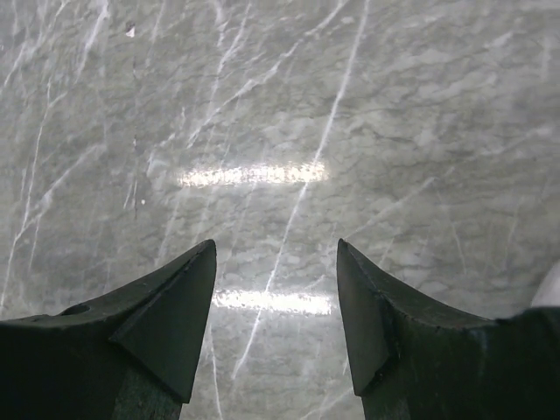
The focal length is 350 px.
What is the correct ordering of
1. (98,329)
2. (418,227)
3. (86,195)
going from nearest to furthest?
1. (98,329)
2. (418,227)
3. (86,195)

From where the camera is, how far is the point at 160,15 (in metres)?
0.310

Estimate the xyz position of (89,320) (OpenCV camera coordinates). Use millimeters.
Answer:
(-38, 22, 66)

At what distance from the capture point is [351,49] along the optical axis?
0.842ft

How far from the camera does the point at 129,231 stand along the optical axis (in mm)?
320

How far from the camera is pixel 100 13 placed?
33.2 cm

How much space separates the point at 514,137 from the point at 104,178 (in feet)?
1.125

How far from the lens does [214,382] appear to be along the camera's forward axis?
292 millimetres

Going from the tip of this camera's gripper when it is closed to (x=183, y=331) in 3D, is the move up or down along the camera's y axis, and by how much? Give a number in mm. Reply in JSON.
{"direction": "down", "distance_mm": 19}

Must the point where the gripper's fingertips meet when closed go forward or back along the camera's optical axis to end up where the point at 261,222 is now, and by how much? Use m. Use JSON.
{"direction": "forward", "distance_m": 0.129}

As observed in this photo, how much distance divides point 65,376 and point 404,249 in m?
0.224

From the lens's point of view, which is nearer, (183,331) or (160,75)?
(183,331)

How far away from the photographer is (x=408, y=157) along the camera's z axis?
0.244 metres

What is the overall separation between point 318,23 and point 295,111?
2.75 inches

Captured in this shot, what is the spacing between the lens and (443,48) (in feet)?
0.777

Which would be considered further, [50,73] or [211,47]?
[50,73]

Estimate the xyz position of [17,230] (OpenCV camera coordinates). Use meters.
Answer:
(-0.291, 0.024, 0.366)

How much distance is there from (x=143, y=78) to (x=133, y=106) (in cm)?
2.7

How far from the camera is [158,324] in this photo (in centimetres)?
8.5

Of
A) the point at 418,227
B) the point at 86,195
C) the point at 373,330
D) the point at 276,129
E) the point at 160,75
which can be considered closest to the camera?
the point at 373,330

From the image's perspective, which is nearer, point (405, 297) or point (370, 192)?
point (405, 297)

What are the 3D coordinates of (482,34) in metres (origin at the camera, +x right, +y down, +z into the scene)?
(0.132, -0.117, 0.229)

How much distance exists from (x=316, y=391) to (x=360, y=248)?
0.385ft

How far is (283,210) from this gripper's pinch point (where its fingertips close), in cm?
12.5

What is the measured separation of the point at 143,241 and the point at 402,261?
0.226m

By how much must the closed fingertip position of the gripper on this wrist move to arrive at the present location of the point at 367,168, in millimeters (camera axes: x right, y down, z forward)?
(64, -48, 104)

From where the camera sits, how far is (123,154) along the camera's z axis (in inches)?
12.68
